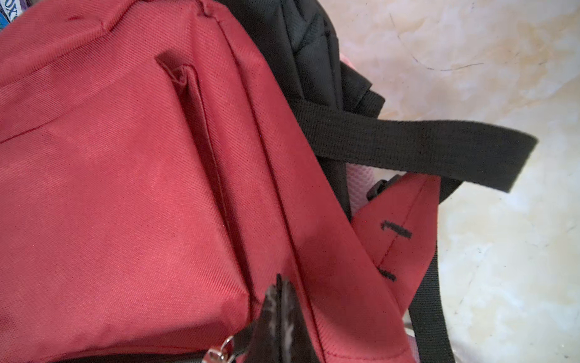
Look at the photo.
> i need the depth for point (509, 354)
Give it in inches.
6.4
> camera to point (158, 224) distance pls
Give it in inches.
4.8
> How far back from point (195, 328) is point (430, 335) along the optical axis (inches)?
1.8
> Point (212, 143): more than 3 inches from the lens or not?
yes
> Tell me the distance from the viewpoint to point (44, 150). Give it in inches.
5.3
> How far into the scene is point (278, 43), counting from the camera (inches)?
4.9
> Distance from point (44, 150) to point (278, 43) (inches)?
6.8
